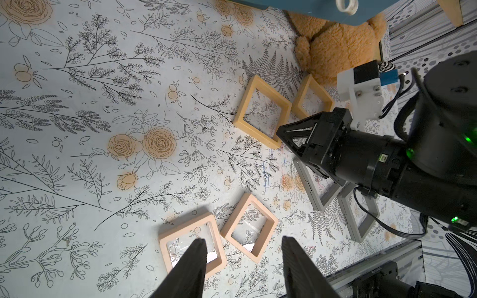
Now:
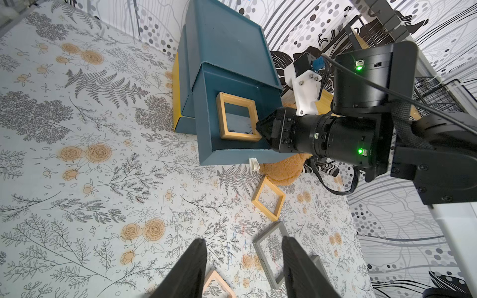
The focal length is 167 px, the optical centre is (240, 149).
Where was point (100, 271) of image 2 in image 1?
[89, 199]
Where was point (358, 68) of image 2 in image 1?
moved
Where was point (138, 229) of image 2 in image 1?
[134, 142]
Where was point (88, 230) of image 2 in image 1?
[49, 143]
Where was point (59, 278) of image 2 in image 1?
[22, 211]
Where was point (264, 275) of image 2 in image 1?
[306, 197]
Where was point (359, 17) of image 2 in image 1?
out of view
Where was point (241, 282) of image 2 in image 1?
[282, 205]
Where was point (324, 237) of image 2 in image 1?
hidden
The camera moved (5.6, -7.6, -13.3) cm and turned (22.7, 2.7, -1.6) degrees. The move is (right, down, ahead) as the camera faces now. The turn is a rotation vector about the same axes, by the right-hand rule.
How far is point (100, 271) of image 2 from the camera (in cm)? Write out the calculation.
Match in image 1: (89, 199)
Lens distortion: small, but non-square pixels can throw off triangulation
Estimated depth ≈ 27.4 cm
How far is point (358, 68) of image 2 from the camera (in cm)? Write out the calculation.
Match in image 1: it moved, so can't triangulate
Estimated depth ≈ 18.1 cm
